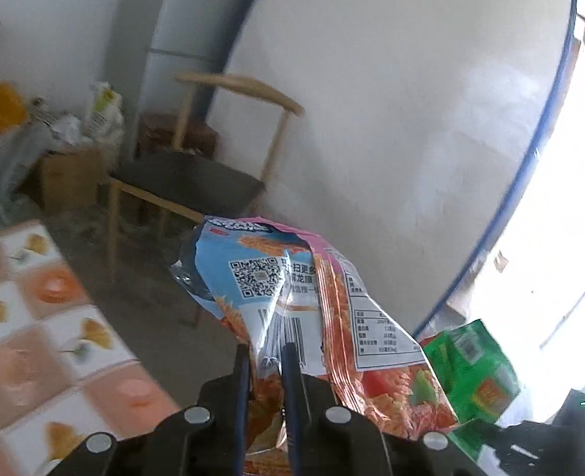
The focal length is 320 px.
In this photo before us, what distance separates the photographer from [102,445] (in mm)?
54

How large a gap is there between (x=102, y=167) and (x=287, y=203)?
897 mm

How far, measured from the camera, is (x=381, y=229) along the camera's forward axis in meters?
1.19

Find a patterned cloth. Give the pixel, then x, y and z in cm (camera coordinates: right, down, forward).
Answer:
(4,376), at (-27.8, 12.4, 18.7)

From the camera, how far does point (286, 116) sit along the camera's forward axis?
94.3cm

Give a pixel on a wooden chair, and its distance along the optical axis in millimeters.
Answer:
[189,181], 873 millimeters

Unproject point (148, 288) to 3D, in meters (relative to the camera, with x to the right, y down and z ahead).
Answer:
(-0.501, 0.167, 1.007)

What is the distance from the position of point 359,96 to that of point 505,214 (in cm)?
70.9

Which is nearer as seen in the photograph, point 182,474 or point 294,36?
point 182,474

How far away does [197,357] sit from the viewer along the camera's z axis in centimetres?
84.8

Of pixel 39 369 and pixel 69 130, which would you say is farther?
pixel 69 130

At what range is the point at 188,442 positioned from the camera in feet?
0.20

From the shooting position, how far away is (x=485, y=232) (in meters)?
0.97

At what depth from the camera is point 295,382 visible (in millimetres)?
93

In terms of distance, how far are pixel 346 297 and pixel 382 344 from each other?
0.099 feet

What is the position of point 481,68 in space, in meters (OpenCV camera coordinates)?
(0.696, -0.636, 0.878)

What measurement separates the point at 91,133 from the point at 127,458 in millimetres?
1642

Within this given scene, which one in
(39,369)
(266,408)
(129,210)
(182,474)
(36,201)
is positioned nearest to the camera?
(182,474)

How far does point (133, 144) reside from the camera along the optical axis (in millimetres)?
1440
